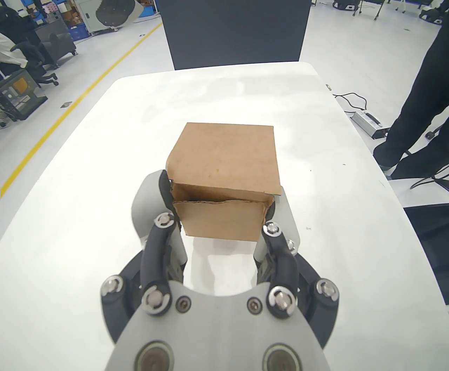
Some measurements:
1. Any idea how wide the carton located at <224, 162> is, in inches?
The carton located at <224, 162> measures 2.8in across.
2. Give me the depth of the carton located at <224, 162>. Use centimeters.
Seen from the camera, the carton located at <224, 162> lies at a depth of 11.9cm.
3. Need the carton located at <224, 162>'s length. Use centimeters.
The estimated length of the carton located at <224, 162> is 10.3cm.
